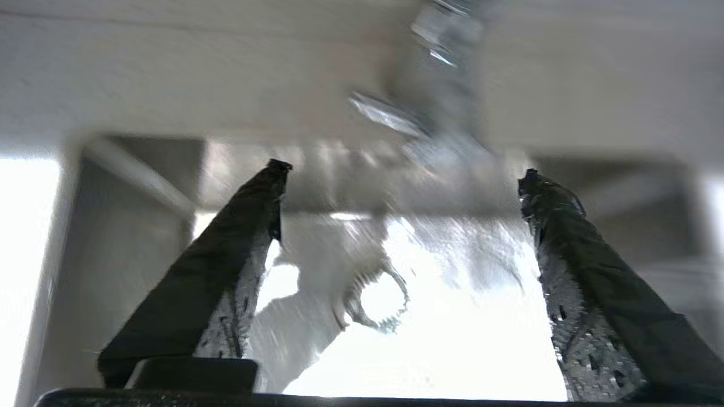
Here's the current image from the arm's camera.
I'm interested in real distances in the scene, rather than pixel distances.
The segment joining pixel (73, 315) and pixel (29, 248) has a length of 5 centimeters.
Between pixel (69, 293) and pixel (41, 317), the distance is 2 centimeters.
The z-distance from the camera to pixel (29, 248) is 24 centimeters.
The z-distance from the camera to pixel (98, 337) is 29 centimeters.
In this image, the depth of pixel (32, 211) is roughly 25 centimeters.
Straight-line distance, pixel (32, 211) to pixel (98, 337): 11 centimeters.
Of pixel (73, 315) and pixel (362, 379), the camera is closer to pixel (73, 315).
